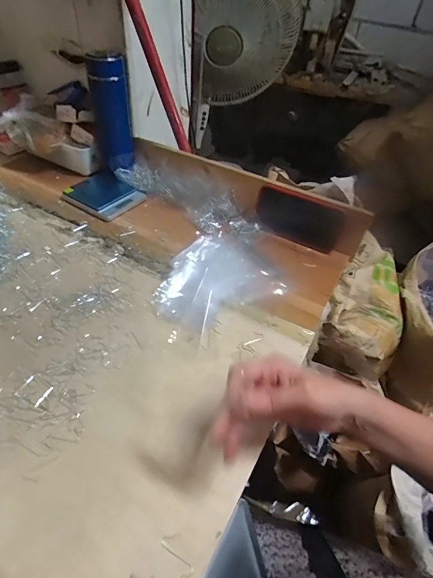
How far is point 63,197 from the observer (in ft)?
2.151

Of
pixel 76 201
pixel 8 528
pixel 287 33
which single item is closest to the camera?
pixel 8 528

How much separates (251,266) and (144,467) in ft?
1.047

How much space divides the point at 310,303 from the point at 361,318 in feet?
0.923

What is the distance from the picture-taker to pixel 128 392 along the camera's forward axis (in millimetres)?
395

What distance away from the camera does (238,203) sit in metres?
0.637

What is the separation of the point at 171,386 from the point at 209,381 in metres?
0.044

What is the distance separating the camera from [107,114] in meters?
0.651

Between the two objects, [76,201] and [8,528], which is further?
[76,201]

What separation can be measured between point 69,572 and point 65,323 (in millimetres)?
269

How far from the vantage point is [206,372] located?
16.42 inches

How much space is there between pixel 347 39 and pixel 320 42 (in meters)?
0.157

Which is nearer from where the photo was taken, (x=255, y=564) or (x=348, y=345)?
(x=255, y=564)

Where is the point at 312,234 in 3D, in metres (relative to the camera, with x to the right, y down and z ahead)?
(0.199, -0.114, 0.715)

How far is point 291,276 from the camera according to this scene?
0.547 metres

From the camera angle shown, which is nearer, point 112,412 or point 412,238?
point 112,412

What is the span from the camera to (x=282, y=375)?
313 mm

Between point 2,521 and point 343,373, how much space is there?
0.648 m

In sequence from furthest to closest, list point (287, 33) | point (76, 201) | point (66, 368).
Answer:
point (287, 33), point (76, 201), point (66, 368)

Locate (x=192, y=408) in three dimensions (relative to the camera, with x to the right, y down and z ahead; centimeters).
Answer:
(-2.7, 13.2, 38.0)

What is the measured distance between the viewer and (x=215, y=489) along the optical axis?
33.0cm

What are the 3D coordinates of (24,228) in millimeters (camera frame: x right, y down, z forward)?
(-331, -104, 594)

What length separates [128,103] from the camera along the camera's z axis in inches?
25.54
